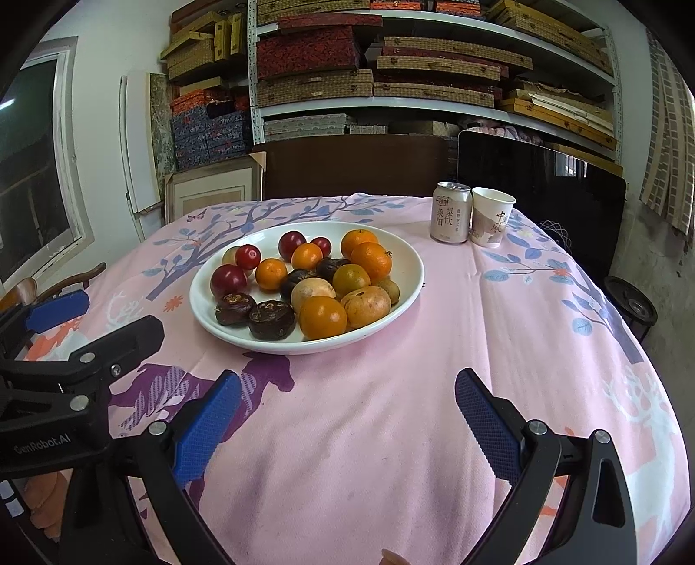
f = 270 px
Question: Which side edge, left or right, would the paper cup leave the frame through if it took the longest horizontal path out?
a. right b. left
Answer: b. left

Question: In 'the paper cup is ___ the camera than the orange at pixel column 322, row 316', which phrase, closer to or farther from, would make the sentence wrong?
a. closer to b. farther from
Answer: a. closer to

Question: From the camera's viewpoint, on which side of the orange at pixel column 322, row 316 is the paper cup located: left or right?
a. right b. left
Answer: a. right

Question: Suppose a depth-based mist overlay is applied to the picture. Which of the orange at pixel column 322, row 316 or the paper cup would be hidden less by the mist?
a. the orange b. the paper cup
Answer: a. the orange

